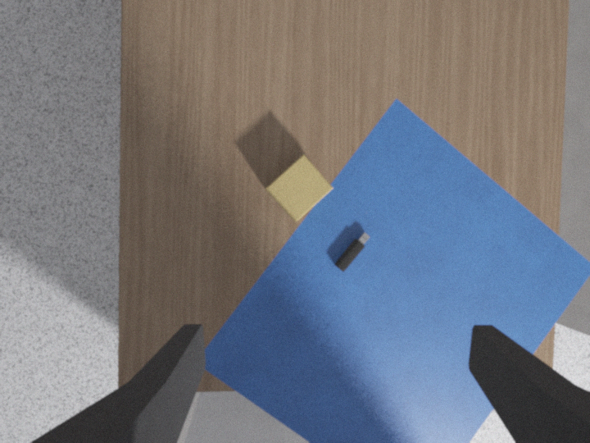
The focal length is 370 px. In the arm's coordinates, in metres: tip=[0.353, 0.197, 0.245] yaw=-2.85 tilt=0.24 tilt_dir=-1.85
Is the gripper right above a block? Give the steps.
Block: pixel (299, 188)
Going straight down, the gripper lands at: (277, 246)
Offset right in the image ≈ 0.021 m
Offset up in the image ≈ 0.066 m
Image right, in the arm's axes = (cos(yaw), sin(yaw)) = (cos(-2.85), sin(-2.85)) = (-0.958, -0.287)
Image up, in the arm's axes = (-sin(yaw), cos(yaw)) = (0.287, -0.958)
Move = offset right * image right + offset up * image up = 0.021 * (-0.958, -0.287) + 0.066 * (0.287, -0.958) = (-0.001, -0.069) m
Target = tip + move = (0.353, 0.197) + (-0.001, -0.069) = (0.352, 0.128) m
Length of the move = sqrt((-0.001)^2 + (-0.069)^2) = 0.069 m
Lined up (within 0.02 m)? 0.069 >= 0.02, so no
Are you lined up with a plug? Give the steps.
Plug: pixel (351, 252)
Going straight down, the gripper lands at: (277, 246)
Offset right in the image ≈ 0.084 m
Offset up in the image ≈ -0.006 m
Image right, in the arm's axes = (cos(yaw), sin(yaw)) = (cos(-2.85), sin(-2.85)) = (-0.958, -0.287)
Image up, in the arm's axes = (-sin(yaw), cos(yaw)) = (0.287, -0.958)
Move = offset right * image right + offset up * image up = 0.084 * (-0.958, -0.287) + (-0.006) * (0.287, -0.958) = (-0.082, -0.018) m
Target = tip + move = (0.353, 0.197) + (-0.082, -0.018) = (0.271, 0.179) m
Length of the move = sqrt((-0.082)^2 + (-0.018)^2) = 0.084 m
Lined up (within 0.02 m)? 0.084 >= 0.02, so no
